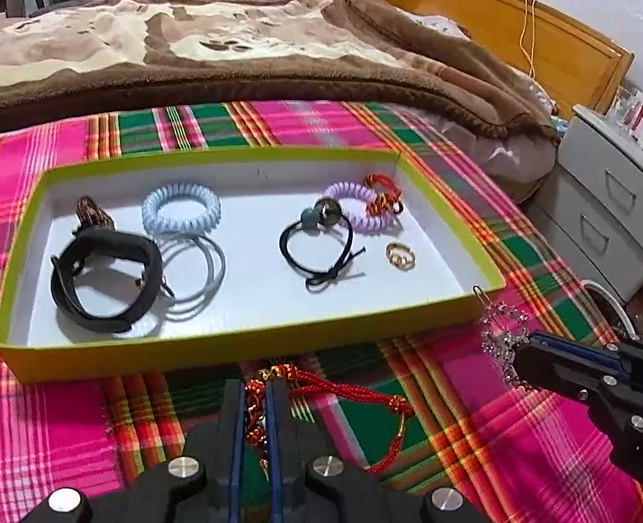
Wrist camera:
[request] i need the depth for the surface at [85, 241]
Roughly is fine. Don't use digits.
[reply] eighteen centimetres
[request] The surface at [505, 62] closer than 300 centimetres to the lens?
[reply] yes
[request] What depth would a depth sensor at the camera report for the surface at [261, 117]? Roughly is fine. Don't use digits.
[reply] thirty-seven centimetres
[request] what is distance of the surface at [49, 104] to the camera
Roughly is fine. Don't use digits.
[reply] thirty-eight centimetres
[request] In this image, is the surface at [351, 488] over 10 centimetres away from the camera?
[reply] no
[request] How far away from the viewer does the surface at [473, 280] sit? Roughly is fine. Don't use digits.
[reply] twenty-five centimetres
